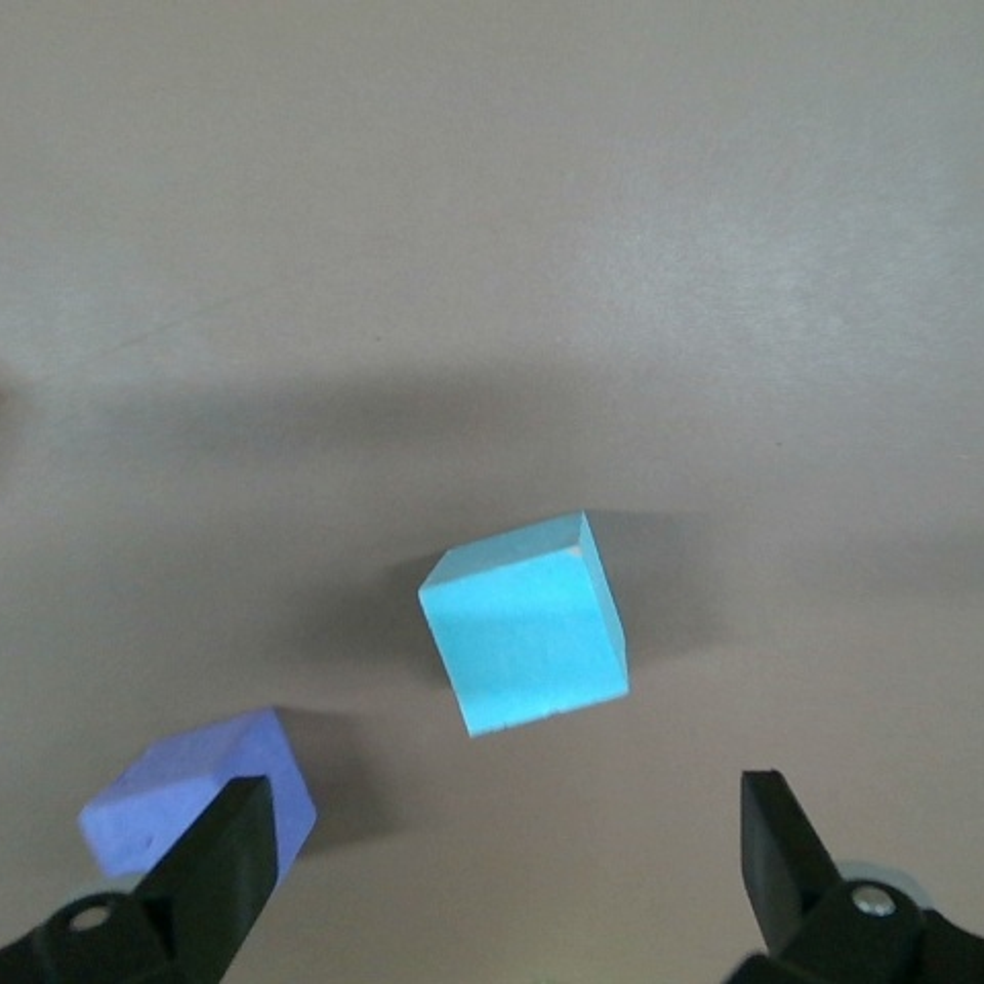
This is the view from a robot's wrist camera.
Input: State the distance between the gripper fingertips and the sky blue block near (x=523, y=626). [inches]
Output: 4.8 inches from the fingertips.
